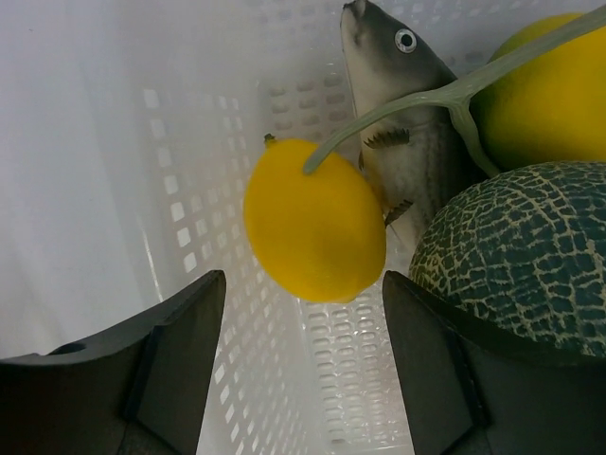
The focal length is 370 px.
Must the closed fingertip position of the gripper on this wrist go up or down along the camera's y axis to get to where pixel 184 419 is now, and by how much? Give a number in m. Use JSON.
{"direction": "down", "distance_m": 0.033}

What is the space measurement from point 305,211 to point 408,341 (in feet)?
0.24

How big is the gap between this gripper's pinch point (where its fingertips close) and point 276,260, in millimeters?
27

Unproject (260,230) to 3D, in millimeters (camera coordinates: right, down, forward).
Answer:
(-21, 0, 171)

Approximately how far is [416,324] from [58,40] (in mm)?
239

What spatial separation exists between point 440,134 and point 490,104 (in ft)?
0.08

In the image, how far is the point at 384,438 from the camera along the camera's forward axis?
0.27 m

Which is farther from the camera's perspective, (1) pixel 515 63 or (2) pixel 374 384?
(2) pixel 374 384

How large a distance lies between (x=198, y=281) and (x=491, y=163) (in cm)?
13.7

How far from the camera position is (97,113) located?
216 mm

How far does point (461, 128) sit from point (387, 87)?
36 millimetres

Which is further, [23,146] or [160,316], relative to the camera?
[23,146]

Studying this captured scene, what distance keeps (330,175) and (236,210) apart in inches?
2.22

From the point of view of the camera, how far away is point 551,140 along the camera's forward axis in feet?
0.49

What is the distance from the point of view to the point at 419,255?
150 millimetres

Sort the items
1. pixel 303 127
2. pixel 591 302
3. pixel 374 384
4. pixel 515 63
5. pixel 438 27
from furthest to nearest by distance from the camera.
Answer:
pixel 374 384, pixel 303 127, pixel 438 27, pixel 515 63, pixel 591 302

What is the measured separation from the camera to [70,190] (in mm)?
229

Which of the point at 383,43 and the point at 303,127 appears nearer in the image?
the point at 383,43

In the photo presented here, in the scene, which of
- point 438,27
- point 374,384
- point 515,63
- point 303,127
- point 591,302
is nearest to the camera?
point 591,302

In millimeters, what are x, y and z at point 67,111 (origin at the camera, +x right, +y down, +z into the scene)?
(-141, -71, 216)

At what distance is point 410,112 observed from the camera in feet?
0.53

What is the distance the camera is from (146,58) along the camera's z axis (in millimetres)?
138

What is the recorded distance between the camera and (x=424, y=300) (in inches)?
4.26

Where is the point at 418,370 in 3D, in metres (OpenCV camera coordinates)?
(0.032, 0.039, 0.105)

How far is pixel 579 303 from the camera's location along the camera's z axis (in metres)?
0.10

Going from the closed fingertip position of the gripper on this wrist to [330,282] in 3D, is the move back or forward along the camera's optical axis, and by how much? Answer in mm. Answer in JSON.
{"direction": "forward", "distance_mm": 20}

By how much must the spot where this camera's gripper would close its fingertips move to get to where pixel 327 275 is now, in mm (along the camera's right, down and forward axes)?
(11, 0, 18)
